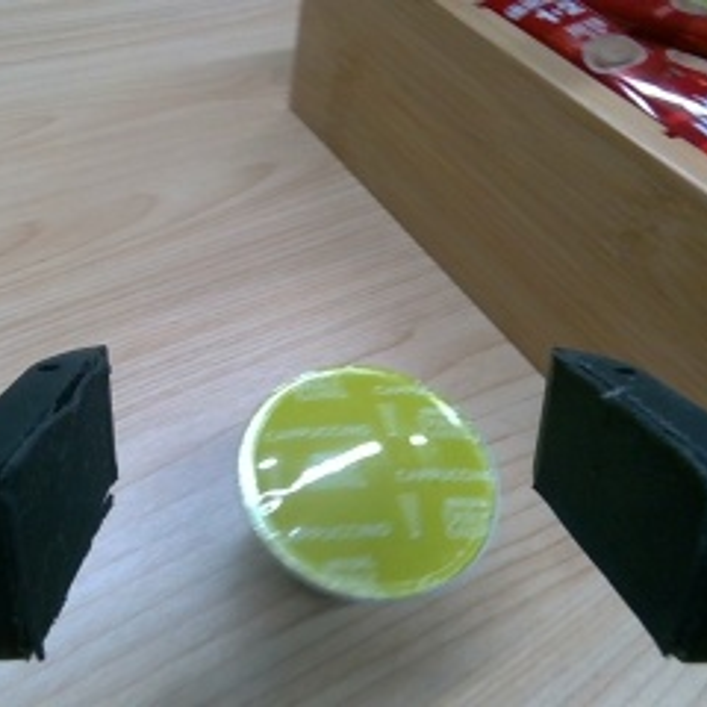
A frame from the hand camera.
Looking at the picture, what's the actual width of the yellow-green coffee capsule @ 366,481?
Close to 51 mm.

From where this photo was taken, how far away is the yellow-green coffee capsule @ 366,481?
I'd estimate 128 mm.

